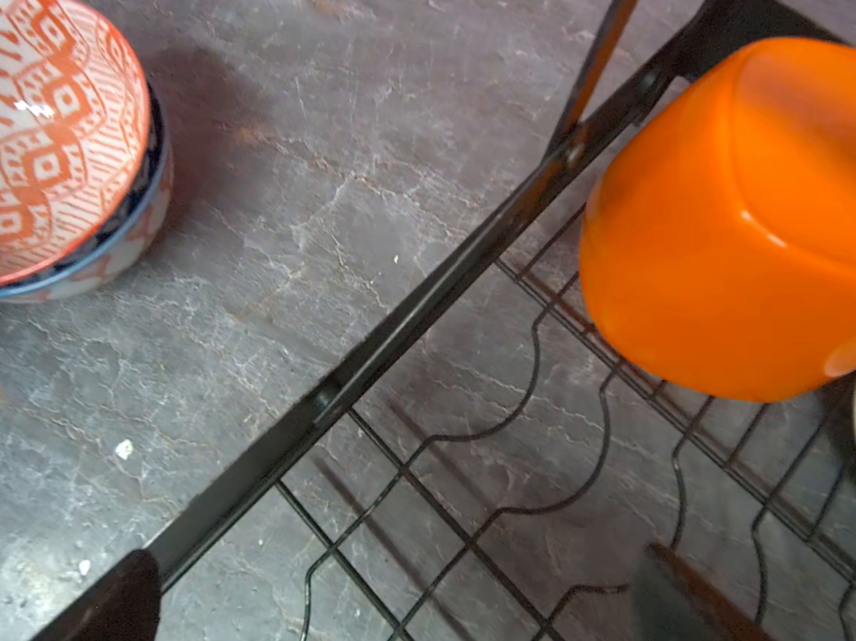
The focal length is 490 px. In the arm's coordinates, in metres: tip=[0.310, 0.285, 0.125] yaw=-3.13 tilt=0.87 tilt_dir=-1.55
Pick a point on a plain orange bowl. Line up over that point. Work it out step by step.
Plain orange bowl: at (789, 215)
Spot straight below the gripper: (387, 550)
Gap right in the image ≈ 0.115 m
Gap up in the image ≈ 0.085 m
Image right, in the arm's axes = (cos(yaw), sin(yaw)) = (cos(-3.13), sin(-3.13)) = (-1.000, -0.012)
Image up, in the arm's axes = (-sin(yaw), cos(yaw)) = (0.012, -1.000)
Move = gap right × image right + gap up × image up = 0.115 × (-1.000, -0.012) + 0.085 × (0.012, -1.000) = (-0.114, -0.086) m
New position = tip + move = (0.310, 0.285) + (-0.114, -0.086) = (0.196, 0.199) m
Distance to move = √((-0.114)² + (-0.086)²) = 0.143 m
Lined up before the move (within 0.02 m)? 0.143 ≥ 0.02, so no
